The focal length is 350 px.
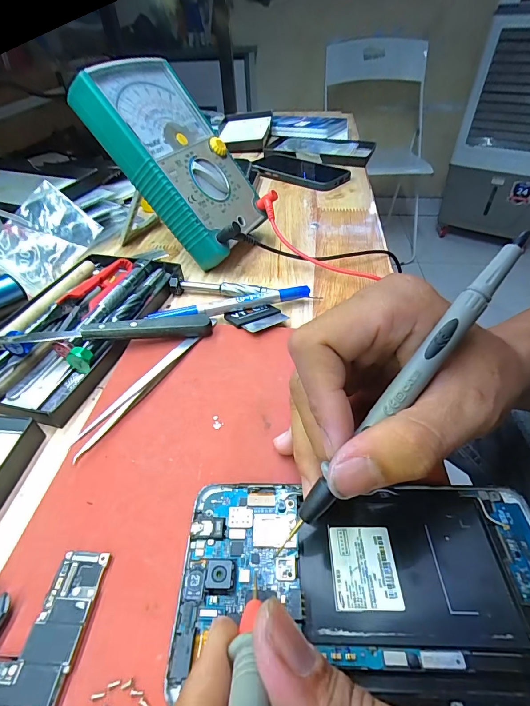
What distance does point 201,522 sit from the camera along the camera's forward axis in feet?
0.507

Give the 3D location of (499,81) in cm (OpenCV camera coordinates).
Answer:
(99.8, -115.7, 150.4)

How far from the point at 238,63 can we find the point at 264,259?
1949 mm

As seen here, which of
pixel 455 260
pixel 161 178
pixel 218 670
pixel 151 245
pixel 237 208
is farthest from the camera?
pixel 455 260

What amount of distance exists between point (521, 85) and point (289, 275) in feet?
6.131

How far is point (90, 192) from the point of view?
373 millimetres

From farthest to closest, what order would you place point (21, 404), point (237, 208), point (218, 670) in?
point (237, 208) > point (21, 404) > point (218, 670)

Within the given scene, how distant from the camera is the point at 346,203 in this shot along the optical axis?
0.458 metres

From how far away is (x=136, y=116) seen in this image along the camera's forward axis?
289mm

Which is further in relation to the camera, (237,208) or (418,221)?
(418,221)

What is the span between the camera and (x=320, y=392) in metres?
0.129

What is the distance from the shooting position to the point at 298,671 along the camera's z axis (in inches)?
3.31

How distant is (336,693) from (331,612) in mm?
52

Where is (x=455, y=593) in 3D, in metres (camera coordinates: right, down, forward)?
(0.074, 0.094, 0.136)

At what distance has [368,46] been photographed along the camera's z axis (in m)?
1.577

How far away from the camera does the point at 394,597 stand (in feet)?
0.443

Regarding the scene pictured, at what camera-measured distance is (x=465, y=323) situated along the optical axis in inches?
5.01

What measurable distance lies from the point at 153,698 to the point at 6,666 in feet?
0.176

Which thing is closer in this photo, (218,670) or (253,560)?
(218,670)

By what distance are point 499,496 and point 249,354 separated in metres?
0.157

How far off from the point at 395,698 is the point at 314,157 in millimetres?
637

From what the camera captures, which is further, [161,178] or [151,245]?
[151,245]

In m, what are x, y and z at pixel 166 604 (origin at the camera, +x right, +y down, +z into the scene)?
(-0.038, 0.099, 0.138)
